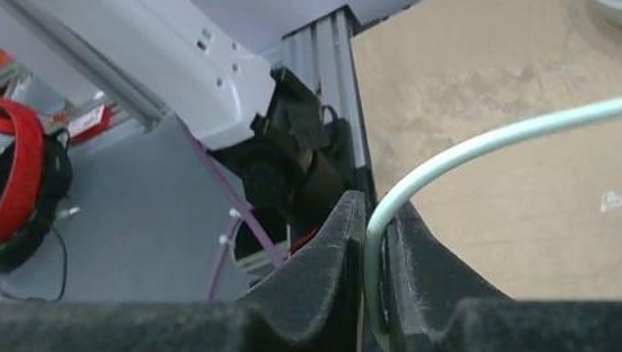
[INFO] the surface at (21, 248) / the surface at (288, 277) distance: 0.75 m
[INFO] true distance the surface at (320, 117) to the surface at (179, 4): 0.14 m
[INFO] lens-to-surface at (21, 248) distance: 0.75 m
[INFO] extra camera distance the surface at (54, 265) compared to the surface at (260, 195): 0.27 m
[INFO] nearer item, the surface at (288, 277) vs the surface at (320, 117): the surface at (288, 277)
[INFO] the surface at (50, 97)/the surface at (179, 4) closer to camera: the surface at (179, 4)
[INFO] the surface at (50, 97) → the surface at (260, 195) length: 0.85 m
